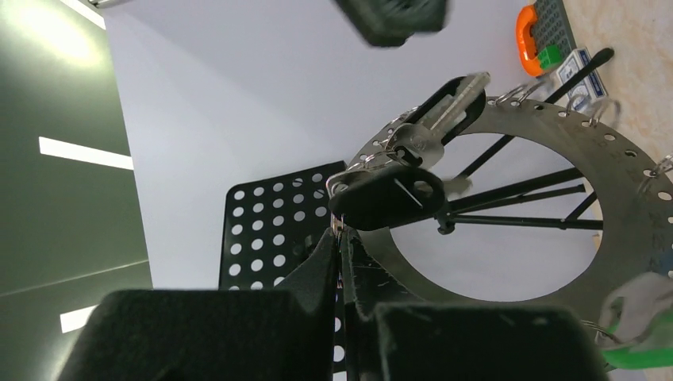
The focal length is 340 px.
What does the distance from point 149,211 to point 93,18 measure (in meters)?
1.998

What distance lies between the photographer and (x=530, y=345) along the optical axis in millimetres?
31

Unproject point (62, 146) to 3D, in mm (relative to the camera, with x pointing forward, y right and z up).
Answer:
(1732, -1431, 226)

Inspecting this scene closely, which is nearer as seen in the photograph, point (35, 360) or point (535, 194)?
point (535, 194)

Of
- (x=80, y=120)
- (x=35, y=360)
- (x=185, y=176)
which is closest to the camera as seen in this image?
(x=185, y=176)

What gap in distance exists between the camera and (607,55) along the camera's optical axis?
478 millimetres

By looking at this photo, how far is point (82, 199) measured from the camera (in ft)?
5.695

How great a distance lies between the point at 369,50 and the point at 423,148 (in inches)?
24.90

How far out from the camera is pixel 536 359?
0.100 ft

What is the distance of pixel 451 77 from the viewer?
71.4 cm

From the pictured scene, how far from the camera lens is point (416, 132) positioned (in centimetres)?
17.5

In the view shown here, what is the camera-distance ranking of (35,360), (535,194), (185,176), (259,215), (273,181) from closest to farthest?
(535,194)
(259,215)
(273,181)
(185,176)
(35,360)

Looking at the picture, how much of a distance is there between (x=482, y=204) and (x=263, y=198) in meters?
0.420

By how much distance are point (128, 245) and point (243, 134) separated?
155.0cm

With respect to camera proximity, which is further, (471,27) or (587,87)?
(471,27)

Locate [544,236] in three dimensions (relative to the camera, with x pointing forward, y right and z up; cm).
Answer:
(67.1, 39.9, -9.1)

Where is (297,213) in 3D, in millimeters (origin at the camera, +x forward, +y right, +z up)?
(671, -88, -45)

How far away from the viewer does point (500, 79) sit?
699mm

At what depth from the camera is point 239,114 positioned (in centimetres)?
77.9

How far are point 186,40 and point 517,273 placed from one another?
0.896 meters

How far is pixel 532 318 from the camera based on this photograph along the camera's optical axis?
33 millimetres

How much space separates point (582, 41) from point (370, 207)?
58.4 cm

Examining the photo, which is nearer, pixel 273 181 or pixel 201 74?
pixel 273 181
